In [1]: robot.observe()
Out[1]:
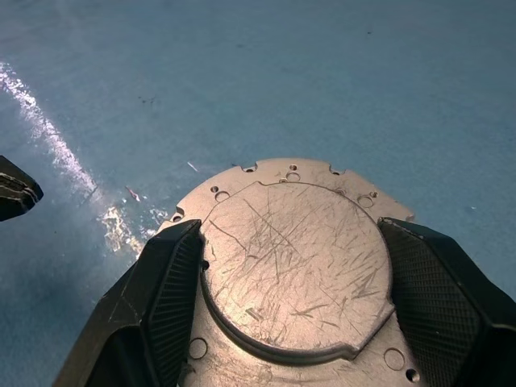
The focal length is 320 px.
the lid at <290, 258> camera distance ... 92 millimetres
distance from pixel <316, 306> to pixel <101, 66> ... 272 millimetres
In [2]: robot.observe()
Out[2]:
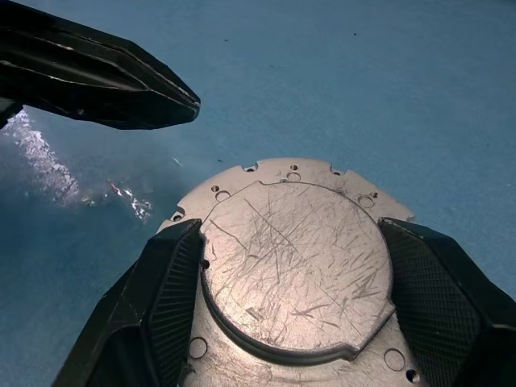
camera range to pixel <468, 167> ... 185 millimetres
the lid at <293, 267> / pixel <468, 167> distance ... 153 millimetres
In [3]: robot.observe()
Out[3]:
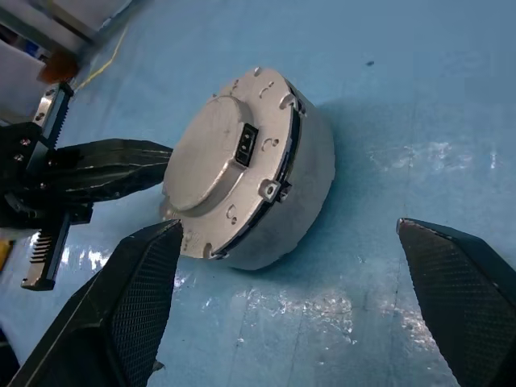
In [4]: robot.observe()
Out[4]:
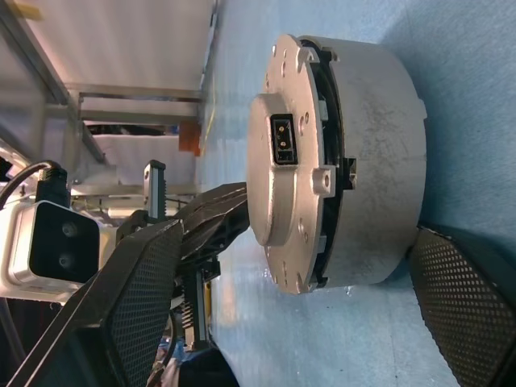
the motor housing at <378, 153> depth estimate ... 82 millimetres
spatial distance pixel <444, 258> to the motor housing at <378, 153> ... 30 millimetres
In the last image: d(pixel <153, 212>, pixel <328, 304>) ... 122 millimetres
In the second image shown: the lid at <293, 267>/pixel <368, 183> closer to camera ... the lid at <293, 267>
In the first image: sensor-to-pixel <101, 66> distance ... 266 millimetres
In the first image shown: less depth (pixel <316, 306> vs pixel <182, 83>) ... pixel <316, 306>
